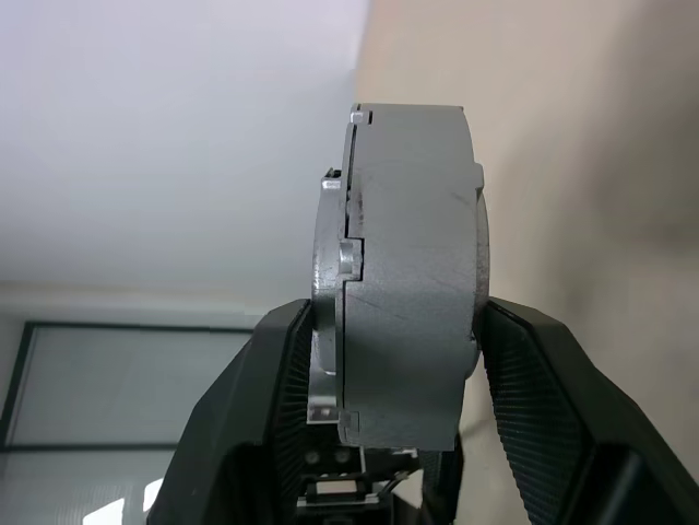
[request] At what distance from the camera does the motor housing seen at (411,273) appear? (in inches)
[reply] It's 3.4 inches away.
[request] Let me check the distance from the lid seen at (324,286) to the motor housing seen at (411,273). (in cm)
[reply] They're about 1.9 centimeters apart.
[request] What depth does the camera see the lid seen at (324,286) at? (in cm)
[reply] It's roughly 9.4 centimeters from the lens.
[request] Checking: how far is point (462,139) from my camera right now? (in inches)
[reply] I'd say 4.1 inches.
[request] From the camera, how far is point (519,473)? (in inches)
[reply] The camera is 3.0 inches from point (519,473).
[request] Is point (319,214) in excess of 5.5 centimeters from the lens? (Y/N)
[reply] Y
